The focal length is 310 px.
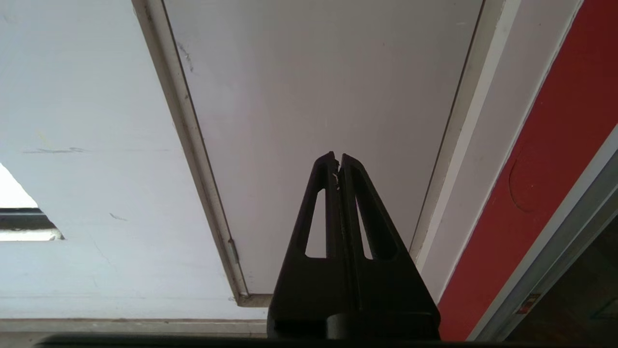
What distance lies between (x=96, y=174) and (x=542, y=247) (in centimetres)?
88.5

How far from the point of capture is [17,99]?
1.881 ft

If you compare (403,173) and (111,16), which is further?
(403,173)

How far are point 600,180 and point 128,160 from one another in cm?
81.5

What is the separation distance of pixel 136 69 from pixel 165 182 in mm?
259

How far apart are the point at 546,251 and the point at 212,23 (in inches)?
26.56

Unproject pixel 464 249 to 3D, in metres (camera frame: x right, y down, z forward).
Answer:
(0.398, 0.185, 0.800)

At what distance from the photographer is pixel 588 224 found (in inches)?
19.07

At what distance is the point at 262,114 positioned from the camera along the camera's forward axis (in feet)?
2.019

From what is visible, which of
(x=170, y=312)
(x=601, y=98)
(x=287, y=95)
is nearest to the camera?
(x=601, y=98)

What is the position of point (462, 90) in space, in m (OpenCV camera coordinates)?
(0.283, -0.160, 0.578)

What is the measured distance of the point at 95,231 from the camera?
817 millimetres

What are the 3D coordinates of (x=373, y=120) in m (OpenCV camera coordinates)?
(0.128, -0.111, 0.620)

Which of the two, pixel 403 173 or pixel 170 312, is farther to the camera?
pixel 170 312

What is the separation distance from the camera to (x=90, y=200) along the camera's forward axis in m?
0.744

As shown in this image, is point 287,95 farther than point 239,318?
No

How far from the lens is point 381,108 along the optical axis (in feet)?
1.983

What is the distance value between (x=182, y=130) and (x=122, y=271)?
1.899ft

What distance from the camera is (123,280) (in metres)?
0.969

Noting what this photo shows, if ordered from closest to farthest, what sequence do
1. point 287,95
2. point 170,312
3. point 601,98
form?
point 601,98 → point 287,95 → point 170,312

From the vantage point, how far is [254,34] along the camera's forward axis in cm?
52.0

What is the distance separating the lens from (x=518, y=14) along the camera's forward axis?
46.2cm

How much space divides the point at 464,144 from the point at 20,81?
0.823 m
